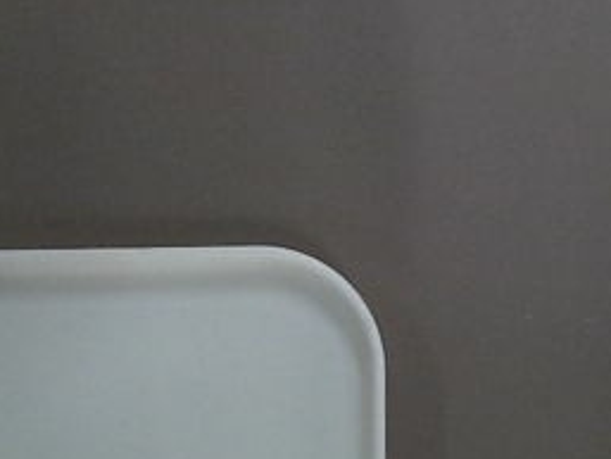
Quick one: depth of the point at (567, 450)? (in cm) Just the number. 31.1
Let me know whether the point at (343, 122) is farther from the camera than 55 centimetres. No.
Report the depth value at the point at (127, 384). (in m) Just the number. 0.318
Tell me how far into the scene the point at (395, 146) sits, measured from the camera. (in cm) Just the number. 32.1
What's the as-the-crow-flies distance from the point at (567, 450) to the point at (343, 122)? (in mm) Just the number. 115
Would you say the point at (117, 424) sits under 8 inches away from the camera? No.
